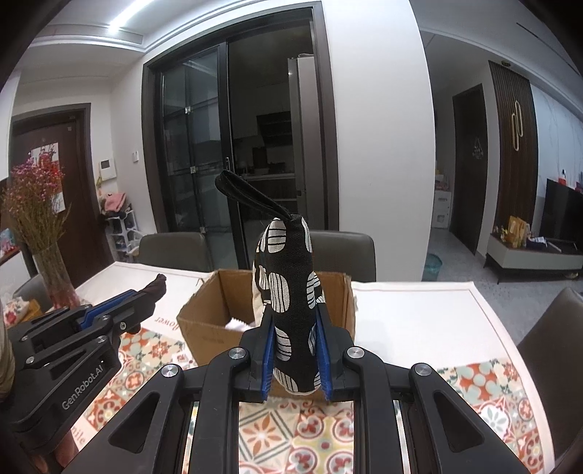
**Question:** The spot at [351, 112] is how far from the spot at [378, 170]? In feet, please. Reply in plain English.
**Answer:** Straight-line distance, the spot at [378, 170] to the spot at [351, 112]: 1.2 feet.

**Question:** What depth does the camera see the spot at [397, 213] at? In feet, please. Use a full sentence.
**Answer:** The image puts the spot at [397, 213] at a depth of 4.1 feet.

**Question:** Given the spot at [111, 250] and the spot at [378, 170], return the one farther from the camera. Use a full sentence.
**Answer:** For the spot at [111, 250] versus the spot at [378, 170], the deeper object is the spot at [111, 250].

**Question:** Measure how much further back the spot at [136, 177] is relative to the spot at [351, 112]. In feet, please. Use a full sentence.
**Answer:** Taking the spot at [351, 112] as the reference, the spot at [136, 177] is farther away by 1.7 feet.

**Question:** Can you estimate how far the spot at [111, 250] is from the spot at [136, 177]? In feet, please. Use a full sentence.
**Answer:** The vector from the spot at [136, 177] to the spot at [111, 250] has a length of 2.6 feet.

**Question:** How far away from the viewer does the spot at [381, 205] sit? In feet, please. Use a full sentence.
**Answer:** The spot at [381, 205] sits 4.1 feet from the camera.

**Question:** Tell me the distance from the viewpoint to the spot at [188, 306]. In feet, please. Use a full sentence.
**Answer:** The spot at [188, 306] appears at a camera distance of 1.0 feet.

